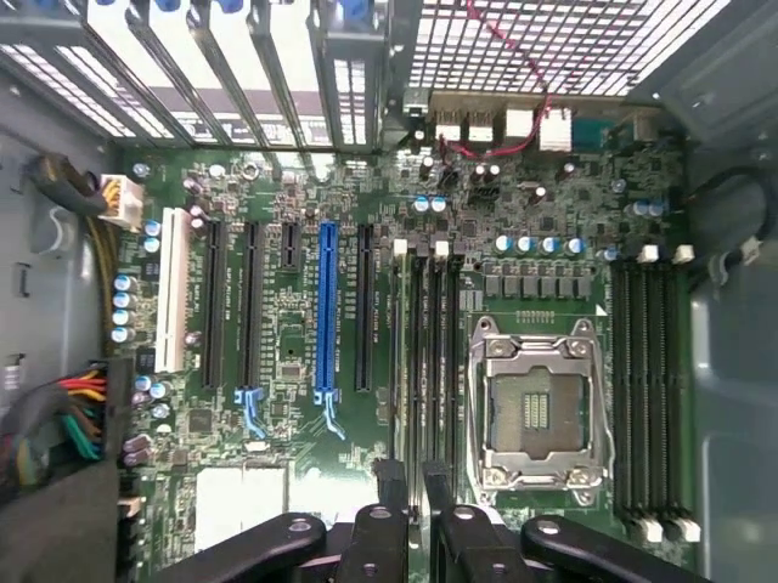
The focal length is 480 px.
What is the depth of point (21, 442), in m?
0.188
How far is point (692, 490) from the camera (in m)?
0.265
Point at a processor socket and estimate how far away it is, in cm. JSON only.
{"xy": [539, 434], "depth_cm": 26.3}
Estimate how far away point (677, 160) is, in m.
0.283
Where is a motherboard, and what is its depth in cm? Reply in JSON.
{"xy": [479, 316], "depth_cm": 26.9}
